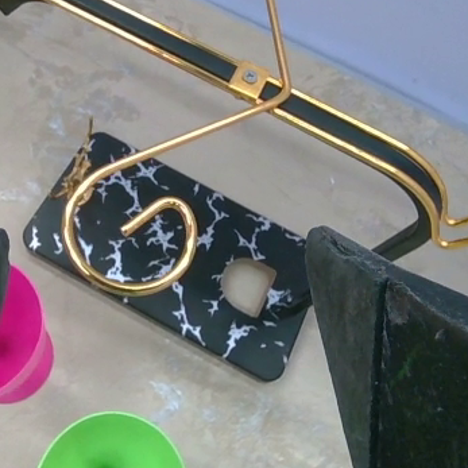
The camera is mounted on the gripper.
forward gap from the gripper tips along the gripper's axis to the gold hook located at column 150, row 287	1.6 centimeters
